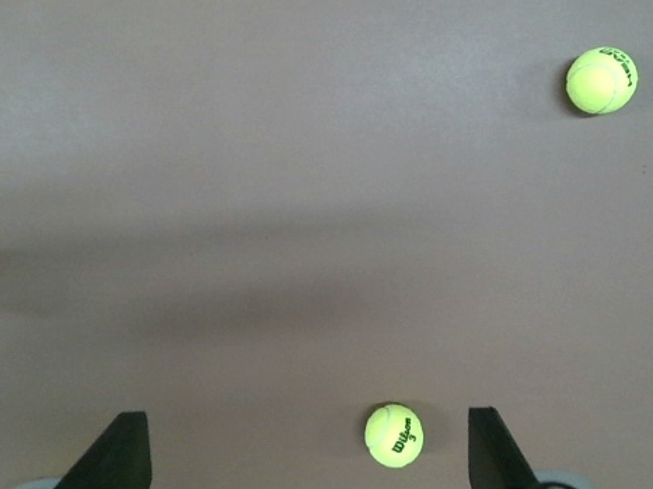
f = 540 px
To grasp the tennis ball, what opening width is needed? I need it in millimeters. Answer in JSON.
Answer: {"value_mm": 70}
